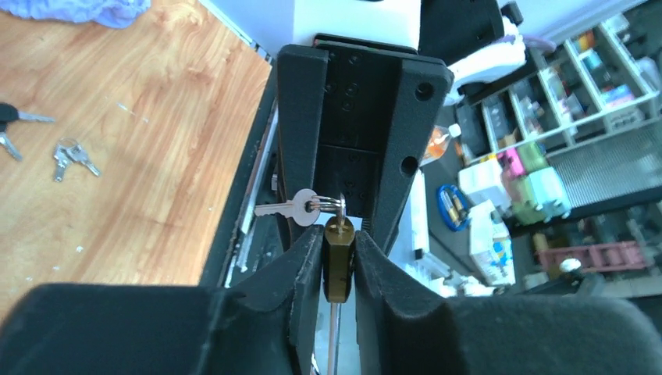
the spot at pixel column 2, row 213 z distance from camera: 0.317 m
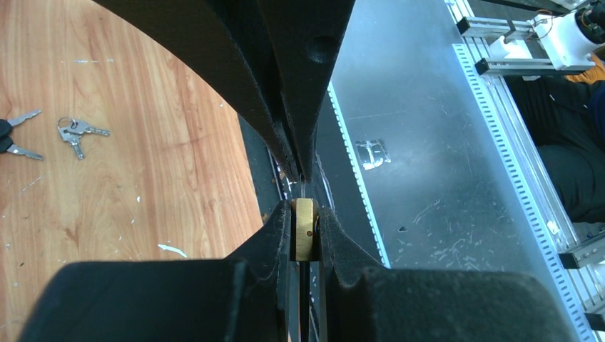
the spot at pixel column 28, row 104 z distance from camera: 0.344 m
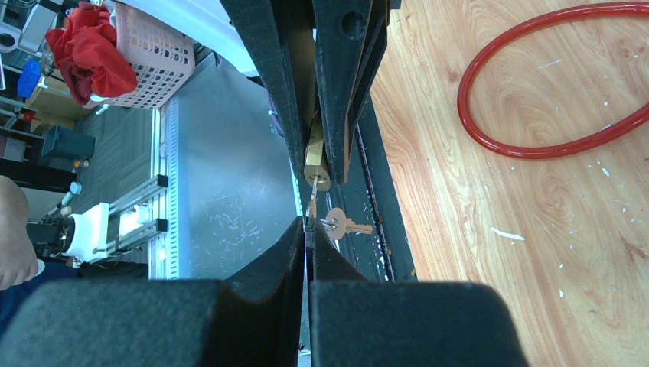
the spot at pixel column 401, row 42 z distance from camera: 0.484 m
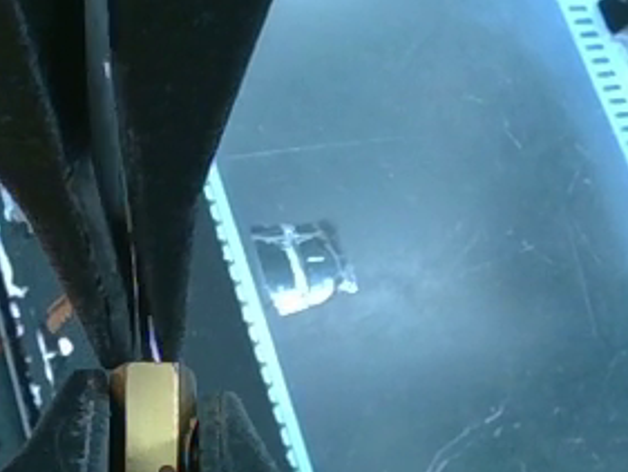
the spot at pixel column 206, row 298 z distance from camera: 0.473 m
